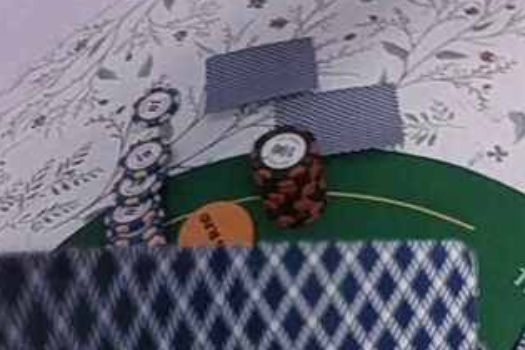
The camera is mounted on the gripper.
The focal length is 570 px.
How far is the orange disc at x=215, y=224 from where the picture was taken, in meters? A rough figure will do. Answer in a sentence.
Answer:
Measured from the camera, the orange disc at x=215, y=224 is 0.34 m away.
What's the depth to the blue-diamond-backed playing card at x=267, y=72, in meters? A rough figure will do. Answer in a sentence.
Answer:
From the viewpoint of this photo, the blue-diamond-backed playing card at x=267, y=72 is 0.41 m away.
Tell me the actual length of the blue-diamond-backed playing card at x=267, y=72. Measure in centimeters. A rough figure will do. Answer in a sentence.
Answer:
The longest side of the blue-diamond-backed playing card at x=267, y=72 is approximately 8 cm.
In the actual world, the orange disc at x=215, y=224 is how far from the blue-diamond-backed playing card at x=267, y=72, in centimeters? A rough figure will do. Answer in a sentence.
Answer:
The straight-line distance between the orange disc at x=215, y=224 and the blue-diamond-backed playing card at x=267, y=72 is 13 cm.
